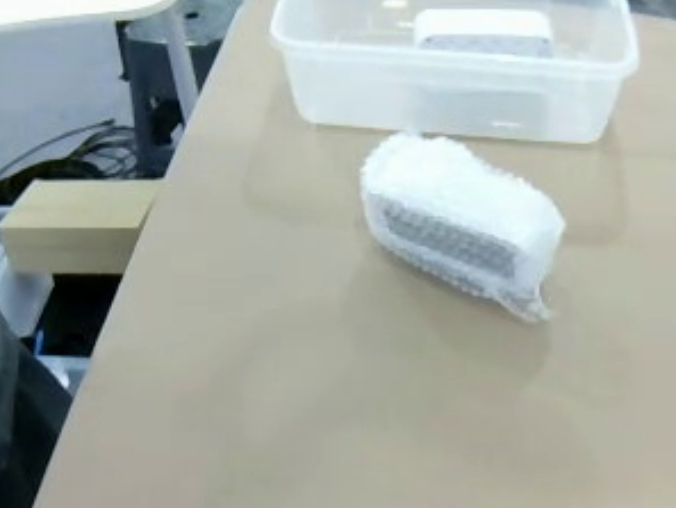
Give the depth of the point at (513,358) relative to the camera. 0.592 m
need distance the point at (119,80) to the point at (153,265) 2.057 m
How far does the point at (119,80) lie from the point of view of this shot? 2.573 m
Compute the norm of the vector from the point at (385,402) to the point at (278,67). 0.439 m
